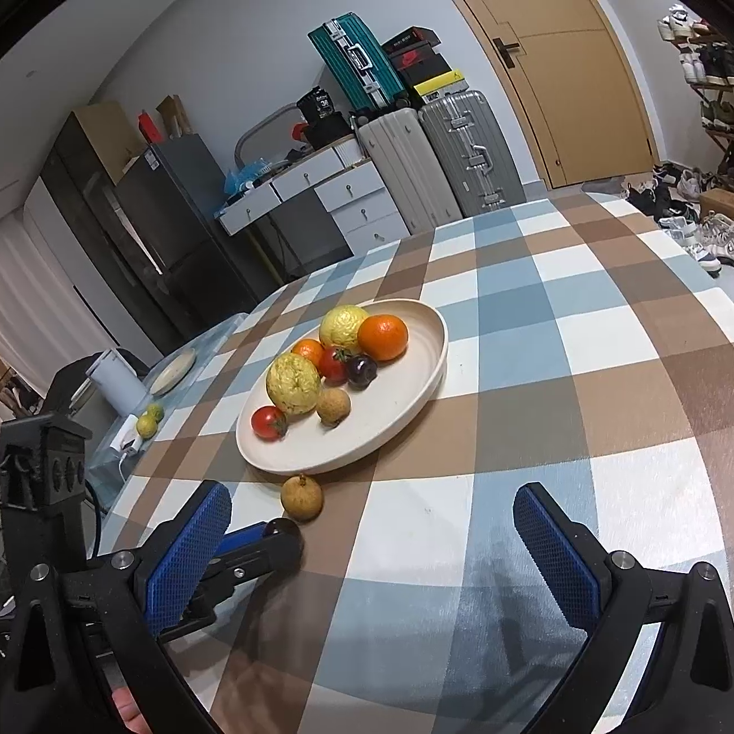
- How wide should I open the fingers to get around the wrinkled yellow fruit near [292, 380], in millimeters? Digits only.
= 47
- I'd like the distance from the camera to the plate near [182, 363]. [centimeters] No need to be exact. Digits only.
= 103
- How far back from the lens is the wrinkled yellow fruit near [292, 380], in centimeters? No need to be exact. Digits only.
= 28
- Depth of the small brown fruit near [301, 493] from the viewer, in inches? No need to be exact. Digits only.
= 8
